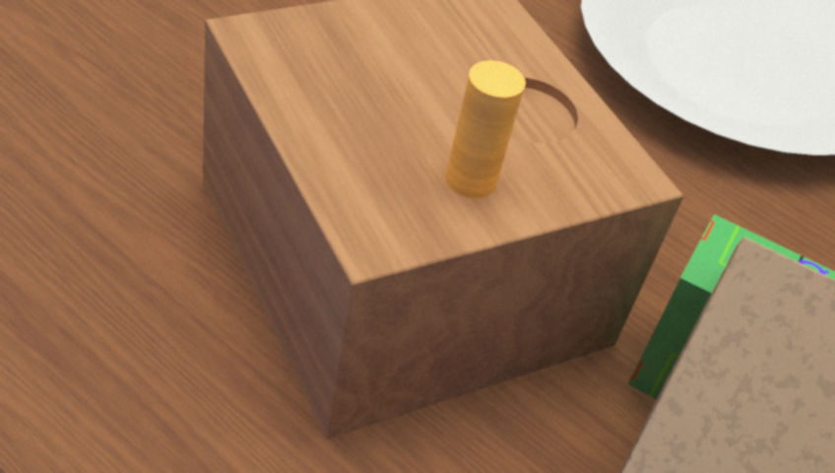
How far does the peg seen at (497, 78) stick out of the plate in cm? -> 4cm.
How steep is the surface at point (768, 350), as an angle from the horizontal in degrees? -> 44°.
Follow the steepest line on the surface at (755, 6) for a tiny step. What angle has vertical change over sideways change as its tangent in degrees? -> 26°.
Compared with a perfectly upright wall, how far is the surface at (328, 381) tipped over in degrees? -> 0°.
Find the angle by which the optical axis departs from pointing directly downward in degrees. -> 44°.
